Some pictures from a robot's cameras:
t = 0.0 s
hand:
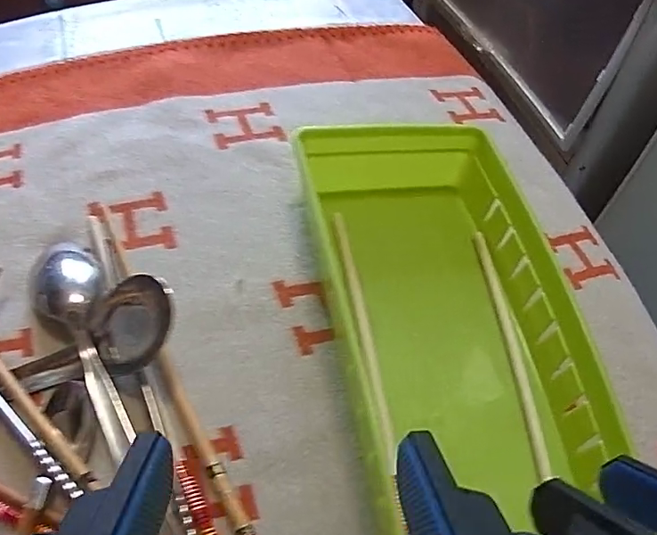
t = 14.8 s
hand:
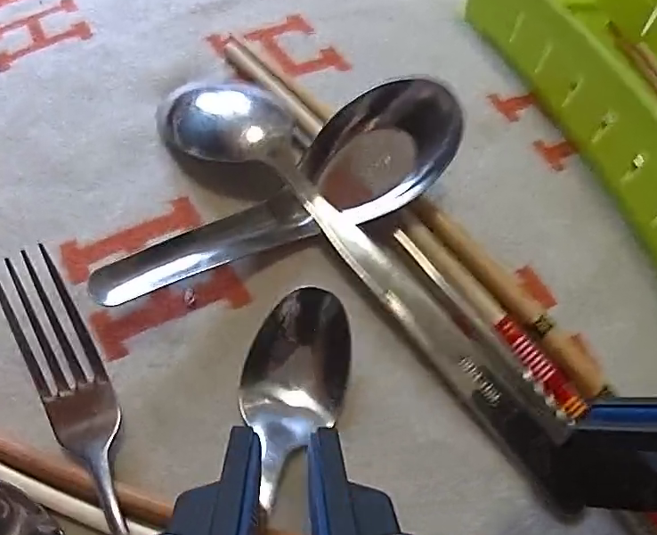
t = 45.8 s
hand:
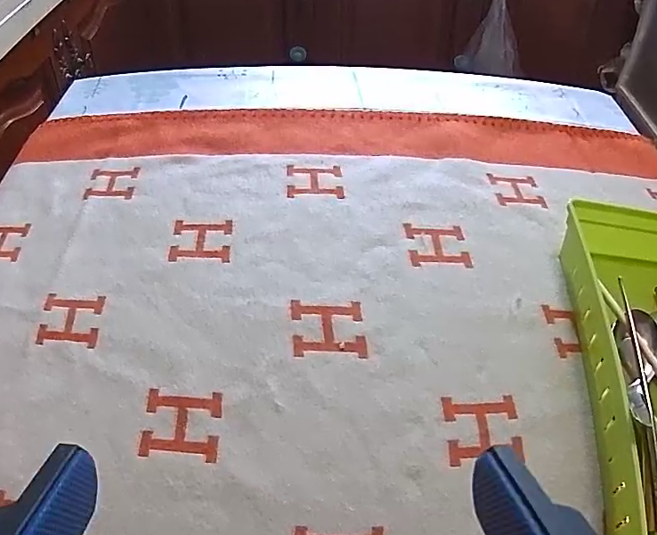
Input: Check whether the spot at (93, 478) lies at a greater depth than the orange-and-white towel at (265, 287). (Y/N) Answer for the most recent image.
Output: N.
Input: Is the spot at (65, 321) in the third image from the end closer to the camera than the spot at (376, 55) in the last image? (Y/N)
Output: Y.
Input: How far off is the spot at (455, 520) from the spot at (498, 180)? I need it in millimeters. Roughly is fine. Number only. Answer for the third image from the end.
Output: 250
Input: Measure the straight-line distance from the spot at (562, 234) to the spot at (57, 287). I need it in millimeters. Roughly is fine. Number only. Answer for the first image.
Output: 307
